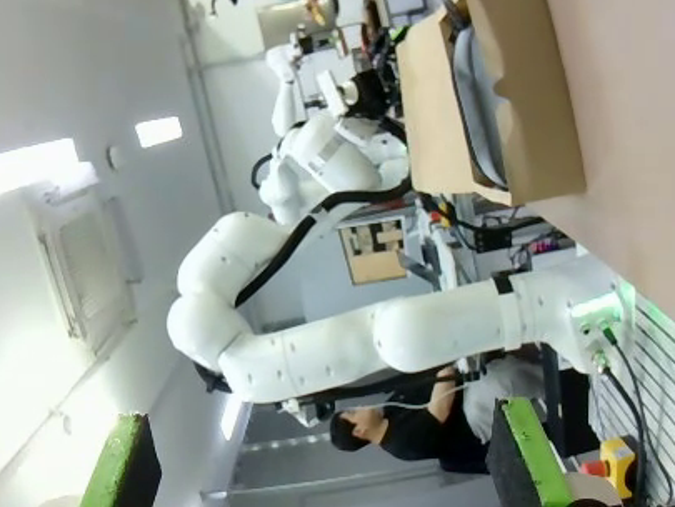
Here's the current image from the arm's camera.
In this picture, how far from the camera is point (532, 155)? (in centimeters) 60.1 cm
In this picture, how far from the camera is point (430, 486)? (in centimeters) 389.9 cm
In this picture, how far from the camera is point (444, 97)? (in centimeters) 83.6 cm
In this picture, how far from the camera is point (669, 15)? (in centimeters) 35.2 cm
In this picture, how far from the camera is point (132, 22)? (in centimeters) 419.2 cm
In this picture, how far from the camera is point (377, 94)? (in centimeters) 102.4 cm
